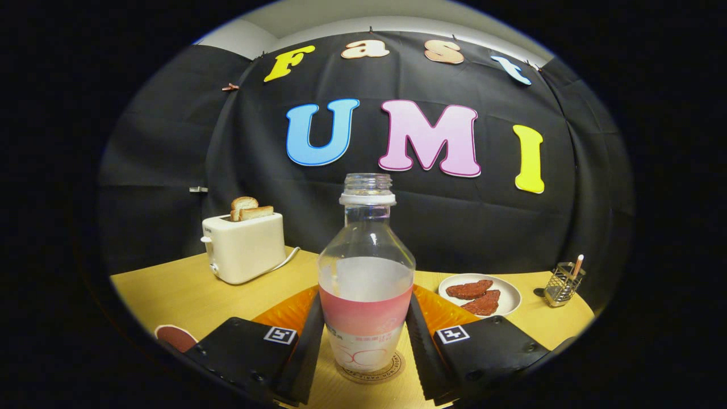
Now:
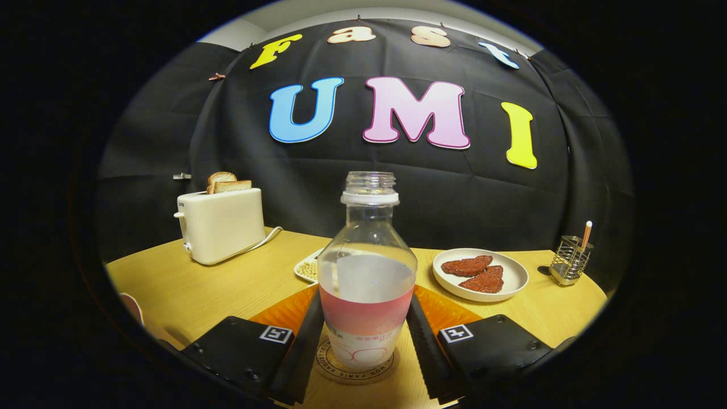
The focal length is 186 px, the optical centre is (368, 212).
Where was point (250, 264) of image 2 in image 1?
[274, 285]
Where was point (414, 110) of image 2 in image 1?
[428, 137]
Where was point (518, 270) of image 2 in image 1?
[513, 294]
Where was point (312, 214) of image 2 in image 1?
[329, 235]
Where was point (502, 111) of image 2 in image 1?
[513, 135]
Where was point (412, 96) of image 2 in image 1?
[427, 122]
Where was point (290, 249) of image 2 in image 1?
[310, 268]
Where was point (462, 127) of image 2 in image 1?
[473, 154]
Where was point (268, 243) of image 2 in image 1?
[289, 263]
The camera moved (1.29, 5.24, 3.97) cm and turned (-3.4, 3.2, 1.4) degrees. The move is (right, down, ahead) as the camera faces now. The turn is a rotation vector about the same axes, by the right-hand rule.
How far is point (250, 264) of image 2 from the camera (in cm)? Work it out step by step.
In image 1: (274, 285)
Lens distortion: too large to triangulate
Depth by eye ~ 31.2 cm
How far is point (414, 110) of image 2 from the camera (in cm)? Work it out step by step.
In image 1: (428, 137)
Lens distortion: too large to triangulate
Depth by eye ~ 48.7 cm
